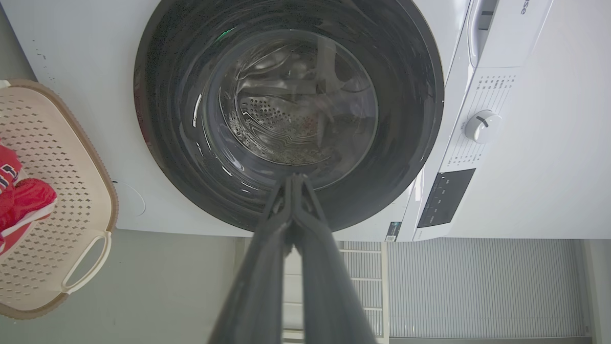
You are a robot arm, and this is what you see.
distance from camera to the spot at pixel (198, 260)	118.1 cm.
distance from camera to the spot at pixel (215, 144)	48.5 cm.
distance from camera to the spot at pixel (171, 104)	40.6 cm.
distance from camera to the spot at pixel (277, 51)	41.5 cm.
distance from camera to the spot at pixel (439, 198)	54.6 cm.
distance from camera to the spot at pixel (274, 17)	35.0 cm.
